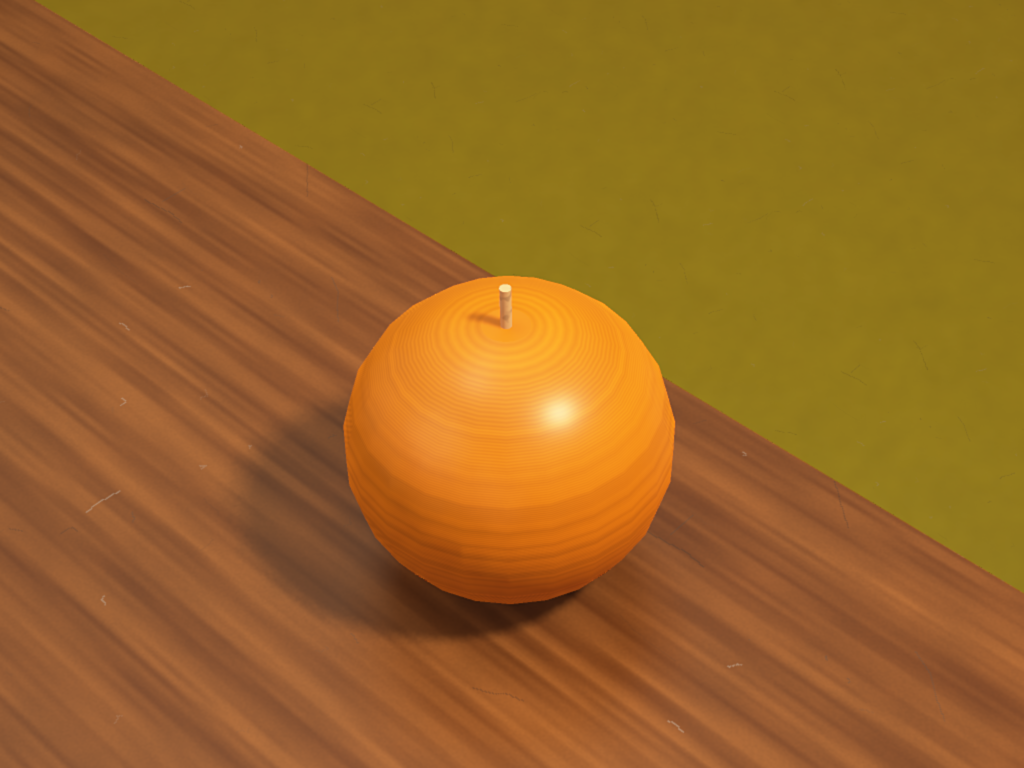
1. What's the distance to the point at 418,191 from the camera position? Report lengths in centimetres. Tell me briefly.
185.9 cm or so.
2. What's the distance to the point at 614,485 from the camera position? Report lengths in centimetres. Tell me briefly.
36.7 cm or so.
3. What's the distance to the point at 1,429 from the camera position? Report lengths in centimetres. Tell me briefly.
44.9 cm or so.
